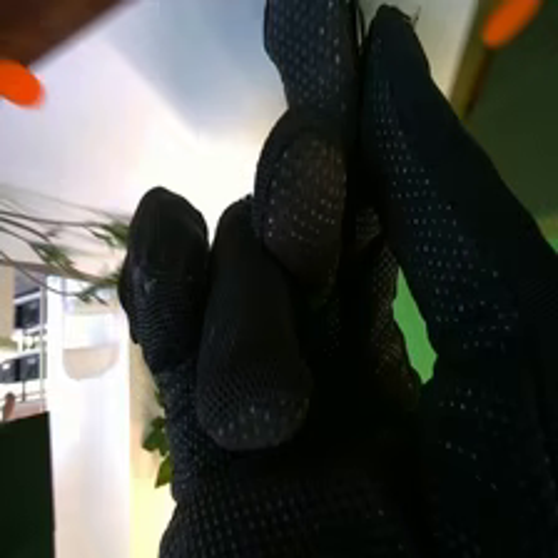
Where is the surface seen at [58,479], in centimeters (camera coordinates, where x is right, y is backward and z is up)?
(-233.6, -291.8, -119.5)

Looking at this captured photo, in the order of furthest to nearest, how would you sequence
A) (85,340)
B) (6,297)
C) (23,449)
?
(85,340) > (6,297) > (23,449)

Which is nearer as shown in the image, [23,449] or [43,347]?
[23,449]

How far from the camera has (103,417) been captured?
290.0 centimetres

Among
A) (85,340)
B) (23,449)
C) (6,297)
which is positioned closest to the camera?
(23,449)

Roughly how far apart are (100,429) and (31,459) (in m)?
2.712

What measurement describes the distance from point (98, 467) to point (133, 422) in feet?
1.344

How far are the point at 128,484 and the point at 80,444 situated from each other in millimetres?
597

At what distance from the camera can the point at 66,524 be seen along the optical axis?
2.858m

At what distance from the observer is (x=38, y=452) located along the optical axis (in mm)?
630

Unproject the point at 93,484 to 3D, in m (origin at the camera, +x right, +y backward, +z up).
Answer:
(-1.924, -2.848, -1.196)

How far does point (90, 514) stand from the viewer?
282.4 centimetres

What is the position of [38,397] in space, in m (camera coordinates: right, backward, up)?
(-2.795, -3.205, -0.781)

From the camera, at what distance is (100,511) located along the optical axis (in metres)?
2.813

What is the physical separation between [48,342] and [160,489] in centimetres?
154.4

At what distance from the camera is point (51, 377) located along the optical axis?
303.6cm

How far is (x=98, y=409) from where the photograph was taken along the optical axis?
2913 millimetres

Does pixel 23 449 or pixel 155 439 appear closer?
pixel 23 449

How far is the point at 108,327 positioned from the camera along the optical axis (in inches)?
113.19

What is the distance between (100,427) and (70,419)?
35.8cm

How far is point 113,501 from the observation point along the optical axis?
2805 mm

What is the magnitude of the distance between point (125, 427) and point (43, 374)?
1285 millimetres
